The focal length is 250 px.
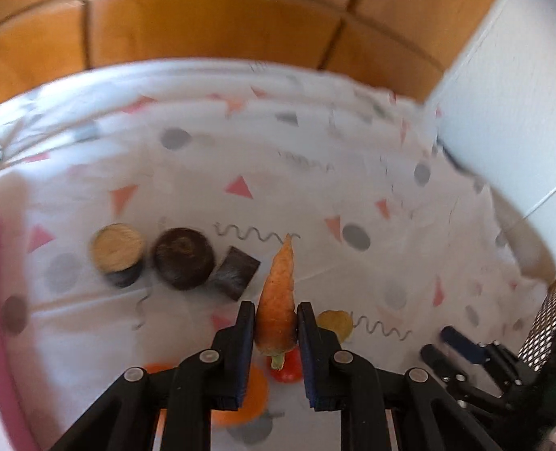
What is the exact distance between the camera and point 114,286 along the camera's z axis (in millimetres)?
137

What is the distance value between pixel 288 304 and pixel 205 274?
2.60 inches

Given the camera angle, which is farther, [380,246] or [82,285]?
[380,246]

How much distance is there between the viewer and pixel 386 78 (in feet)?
1.471

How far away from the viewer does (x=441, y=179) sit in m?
0.300

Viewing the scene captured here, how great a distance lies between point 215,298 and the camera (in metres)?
0.158

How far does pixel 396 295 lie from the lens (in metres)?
0.206

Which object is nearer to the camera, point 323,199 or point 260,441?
point 260,441

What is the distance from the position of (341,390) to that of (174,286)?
12.2 cm

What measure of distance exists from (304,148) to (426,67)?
18.84 inches

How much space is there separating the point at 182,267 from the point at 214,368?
0.091 m

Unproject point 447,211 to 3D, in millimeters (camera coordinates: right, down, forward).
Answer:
(251, -26, 306)

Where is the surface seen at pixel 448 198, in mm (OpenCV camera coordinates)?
(253, -45, 305)

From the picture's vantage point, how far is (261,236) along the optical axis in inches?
7.79

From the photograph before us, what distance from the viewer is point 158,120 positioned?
21.9 cm

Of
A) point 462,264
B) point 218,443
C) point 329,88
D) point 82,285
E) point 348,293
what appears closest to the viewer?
point 218,443

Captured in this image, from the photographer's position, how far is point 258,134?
0.863 ft

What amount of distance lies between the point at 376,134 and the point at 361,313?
0.266 metres

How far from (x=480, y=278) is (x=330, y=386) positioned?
0.355 metres

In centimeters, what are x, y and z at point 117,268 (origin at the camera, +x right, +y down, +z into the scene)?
(-9.5, 2.4, 12.4)

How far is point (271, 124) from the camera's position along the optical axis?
27.5 centimetres

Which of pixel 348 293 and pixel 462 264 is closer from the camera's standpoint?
pixel 348 293

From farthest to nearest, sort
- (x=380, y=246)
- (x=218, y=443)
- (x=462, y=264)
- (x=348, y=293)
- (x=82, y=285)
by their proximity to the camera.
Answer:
(x=462, y=264), (x=380, y=246), (x=348, y=293), (x=82, y=285), (x=218, y=443)
